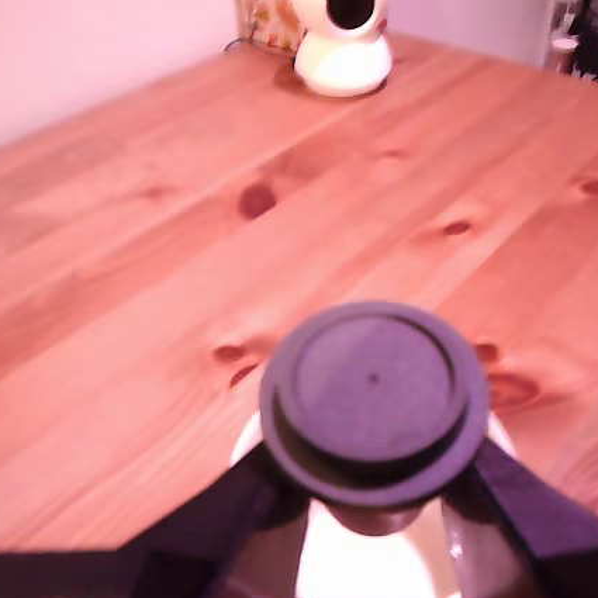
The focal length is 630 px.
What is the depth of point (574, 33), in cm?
121.7
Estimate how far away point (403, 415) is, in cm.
9.1
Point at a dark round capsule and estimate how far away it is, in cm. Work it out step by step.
Pixel: (370, 401)
Edges: (259, 405), (488, 405)
Apparent span = 488 - 259 = 229 px
Actual span ≈ 3.5 cm
Depth = focal length × actual span / apparent span = 630 × 3.5 / 229 = 9.6 cm
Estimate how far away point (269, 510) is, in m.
0.090
